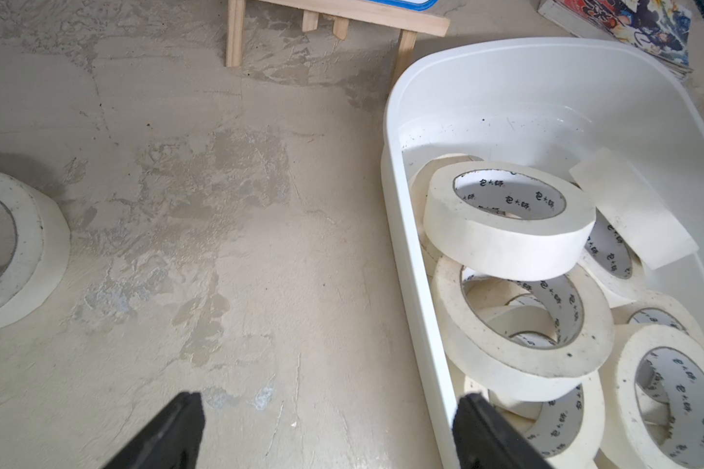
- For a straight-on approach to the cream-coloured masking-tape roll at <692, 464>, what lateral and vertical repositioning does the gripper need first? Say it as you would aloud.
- right: twenty-six centimetres and down: seventeen centimetres
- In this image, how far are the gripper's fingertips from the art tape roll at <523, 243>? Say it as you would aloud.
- seventeen centimetres
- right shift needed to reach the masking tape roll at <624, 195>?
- yes
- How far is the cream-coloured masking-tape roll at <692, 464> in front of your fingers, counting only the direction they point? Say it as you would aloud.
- eight centimetres
